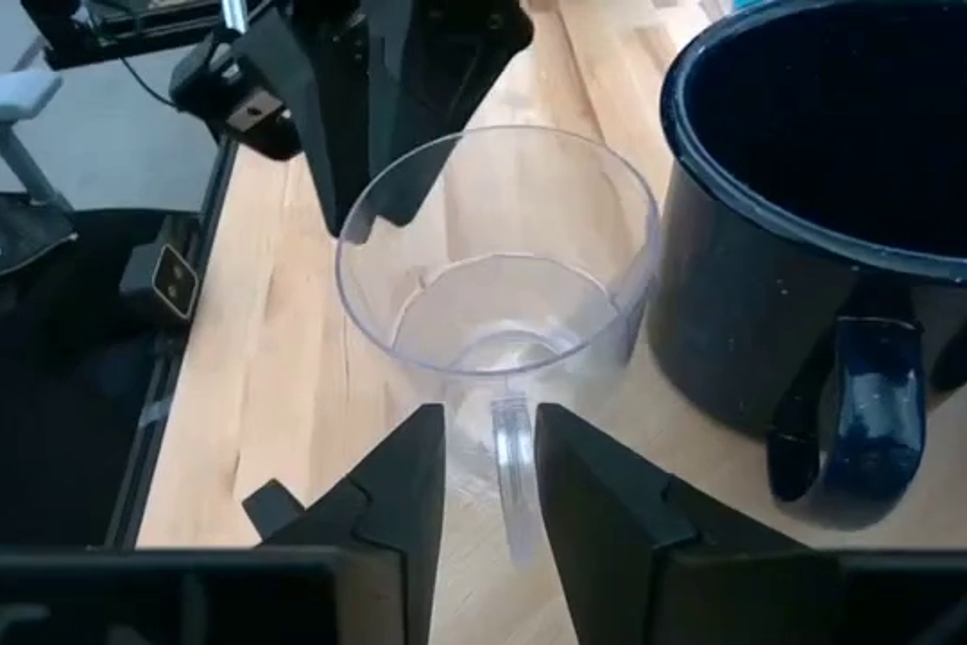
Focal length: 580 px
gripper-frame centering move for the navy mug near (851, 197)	Right 12 cm, up 3 cm.
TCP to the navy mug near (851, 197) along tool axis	10 cm.
